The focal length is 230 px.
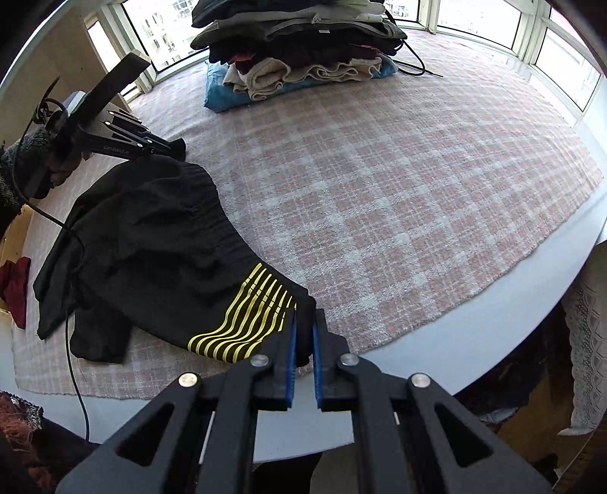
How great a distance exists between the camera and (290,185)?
8.80 inches

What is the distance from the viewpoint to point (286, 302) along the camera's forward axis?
0.490 ft

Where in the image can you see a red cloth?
(17, 289)

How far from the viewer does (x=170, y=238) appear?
0.175 meters

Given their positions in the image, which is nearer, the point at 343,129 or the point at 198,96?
the point at 343,129

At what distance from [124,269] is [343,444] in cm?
23.9

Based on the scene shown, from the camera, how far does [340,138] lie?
9.47 inches

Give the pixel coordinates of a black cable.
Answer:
(423, 68)

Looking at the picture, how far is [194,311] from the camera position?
164mm

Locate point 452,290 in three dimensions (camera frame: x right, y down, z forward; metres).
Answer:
(0.127, 0.031, 0.169)

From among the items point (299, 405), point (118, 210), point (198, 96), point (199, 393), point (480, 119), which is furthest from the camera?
point (198, 96)

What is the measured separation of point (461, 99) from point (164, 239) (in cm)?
46.5

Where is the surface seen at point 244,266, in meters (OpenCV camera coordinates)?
(-0.044, 0.010, 0.170)

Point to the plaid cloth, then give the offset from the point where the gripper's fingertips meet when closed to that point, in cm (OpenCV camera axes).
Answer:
(379, 182), offset (7.3, -10.5, 8.4)

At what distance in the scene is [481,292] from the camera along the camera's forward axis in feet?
0.537

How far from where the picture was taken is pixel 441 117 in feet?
0.799

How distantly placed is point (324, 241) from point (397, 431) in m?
0.164

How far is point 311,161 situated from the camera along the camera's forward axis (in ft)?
0.761

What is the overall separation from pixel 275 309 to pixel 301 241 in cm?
7.1

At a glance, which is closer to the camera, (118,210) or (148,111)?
(118,210)
